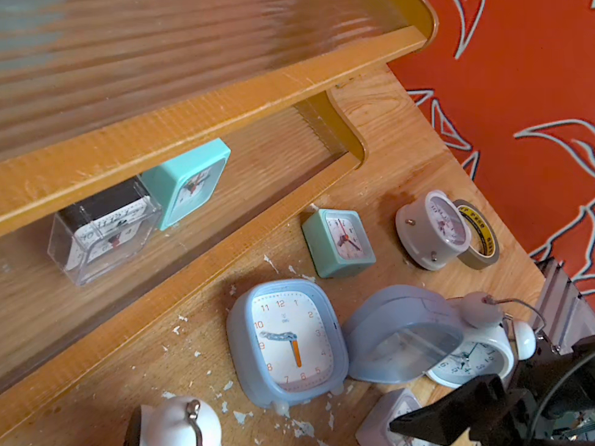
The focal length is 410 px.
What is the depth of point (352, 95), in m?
0.61
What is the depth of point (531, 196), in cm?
73.4
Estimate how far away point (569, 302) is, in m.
0.70
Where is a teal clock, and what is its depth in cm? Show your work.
Pixel: (333, 230)
Edges: (326, 209), (350, 275)
Size in the image = √((350 - 326)² + (275 - 209)²) = 70 px
True size ≈ 6.8 cm
Depth = focal length · true size / size in the image = 410 · 6.8 / 70 = 39.8 cm
